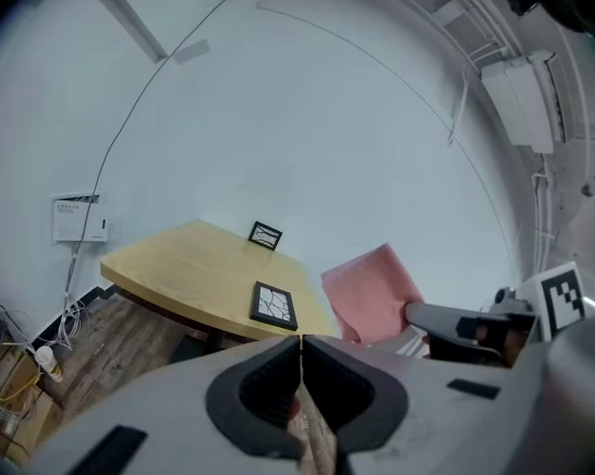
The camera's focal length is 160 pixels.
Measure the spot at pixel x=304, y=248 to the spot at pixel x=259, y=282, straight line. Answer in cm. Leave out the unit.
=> 47.1
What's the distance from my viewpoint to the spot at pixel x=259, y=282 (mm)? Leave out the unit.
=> 455
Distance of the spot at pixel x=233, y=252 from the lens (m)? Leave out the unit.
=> 0.600
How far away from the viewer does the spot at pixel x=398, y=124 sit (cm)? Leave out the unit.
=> 82.4
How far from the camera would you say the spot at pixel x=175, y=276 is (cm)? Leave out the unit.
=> 31.3
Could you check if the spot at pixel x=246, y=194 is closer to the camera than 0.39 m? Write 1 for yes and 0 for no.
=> 0
